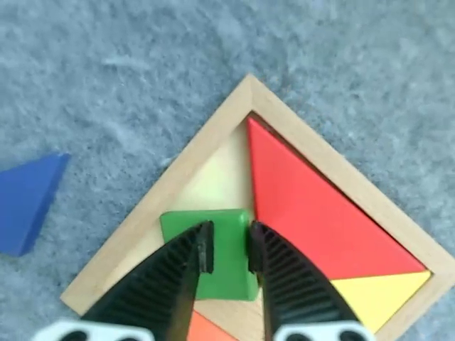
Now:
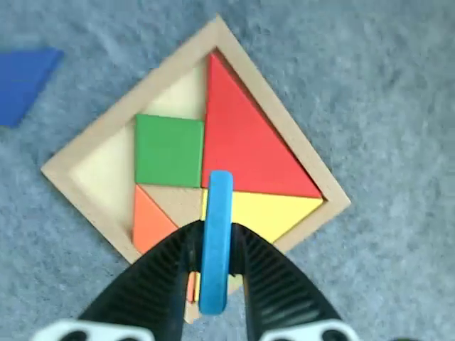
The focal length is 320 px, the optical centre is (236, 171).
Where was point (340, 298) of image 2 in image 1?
out of view
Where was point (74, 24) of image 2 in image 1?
[75, 117]
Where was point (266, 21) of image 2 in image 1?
[310, 61]
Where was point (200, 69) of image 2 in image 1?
[239, 140]
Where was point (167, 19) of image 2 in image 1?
[185, 87]
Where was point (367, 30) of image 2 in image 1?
[445, 42]
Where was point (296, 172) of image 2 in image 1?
[387, 245]
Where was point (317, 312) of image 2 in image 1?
on the gripper
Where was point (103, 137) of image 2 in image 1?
[132, 247]
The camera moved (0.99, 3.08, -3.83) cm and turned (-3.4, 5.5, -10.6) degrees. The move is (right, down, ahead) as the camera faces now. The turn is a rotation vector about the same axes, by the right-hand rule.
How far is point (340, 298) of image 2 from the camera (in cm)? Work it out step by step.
Same point in image 1: out of view, so can't triangulate
Depth by eye ≈ 20.7 cm
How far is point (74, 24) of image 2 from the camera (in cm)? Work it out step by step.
Same point in image 1: (75, 117)
Lens distortion: small
With the camera's turn undone = (75, 117) rotated by (3.4, -5.5, 10.6) degrees = (47, 60)
Parallax in y = 60 − 24 = 36 px
Pixels from centre = 60 − 171 = -111 px
Depth = (focal length × move down − pixels from centre × move ahead) ÷ parallax = (320 × 3.08 − (-111) × (-3.83)) ÷ 36 = (985.6 − 425.13) ÷ 36 = 560.47 ÷ 36 = 15.6 cm
